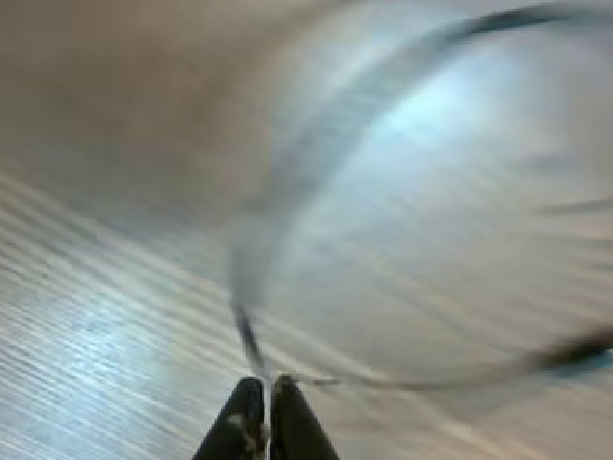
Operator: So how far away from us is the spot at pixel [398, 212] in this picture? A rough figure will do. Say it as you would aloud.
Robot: two hundred eight millimetres
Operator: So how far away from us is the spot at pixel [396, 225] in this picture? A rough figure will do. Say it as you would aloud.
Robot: two hundred ten millimetres
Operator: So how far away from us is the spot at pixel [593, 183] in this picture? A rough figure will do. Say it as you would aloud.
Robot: two hundred fourteen millimetres
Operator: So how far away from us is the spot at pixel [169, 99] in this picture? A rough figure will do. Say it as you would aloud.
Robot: one hundred eighty millimetres
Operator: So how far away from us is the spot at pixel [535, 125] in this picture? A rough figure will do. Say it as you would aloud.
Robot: two hundred one millimetres
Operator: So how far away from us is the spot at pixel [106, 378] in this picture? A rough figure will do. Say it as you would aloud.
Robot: two hundred twenty millimetres
